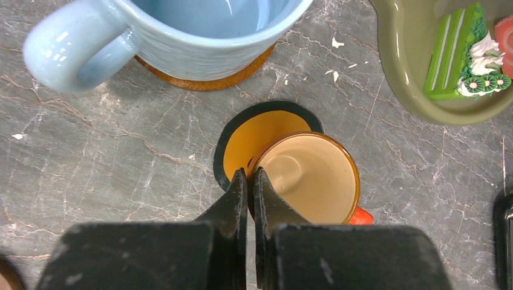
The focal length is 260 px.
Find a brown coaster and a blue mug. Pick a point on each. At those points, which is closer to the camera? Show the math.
Brown coaster: pixel (216, 87), depth ≈ 18.1 cm
Blue mug: pixel (198, 38), depth ≈ 9.1 cm
Compare the depths: 9.1 < 18.1
Closer to the camera: blue mug
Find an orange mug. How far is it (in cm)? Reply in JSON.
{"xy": [307, 163], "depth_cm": 15.9}
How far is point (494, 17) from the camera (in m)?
0.230
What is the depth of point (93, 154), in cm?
17.2
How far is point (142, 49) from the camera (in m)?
0.114
